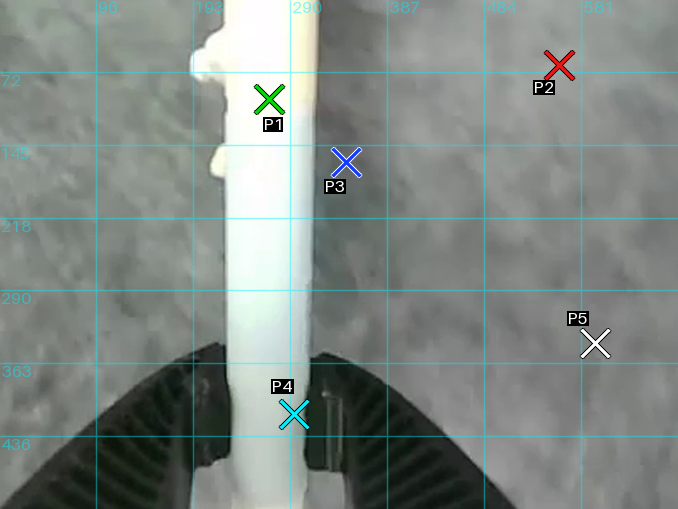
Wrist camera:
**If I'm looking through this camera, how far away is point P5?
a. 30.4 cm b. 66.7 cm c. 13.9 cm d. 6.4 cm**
c

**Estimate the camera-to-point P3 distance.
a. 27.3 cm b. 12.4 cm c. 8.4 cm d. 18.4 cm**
b

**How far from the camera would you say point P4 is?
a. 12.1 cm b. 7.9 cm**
a

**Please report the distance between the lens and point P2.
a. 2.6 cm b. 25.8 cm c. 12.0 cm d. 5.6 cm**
c

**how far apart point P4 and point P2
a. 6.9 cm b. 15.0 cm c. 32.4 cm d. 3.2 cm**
a

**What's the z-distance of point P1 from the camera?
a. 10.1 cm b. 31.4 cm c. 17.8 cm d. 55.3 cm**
a

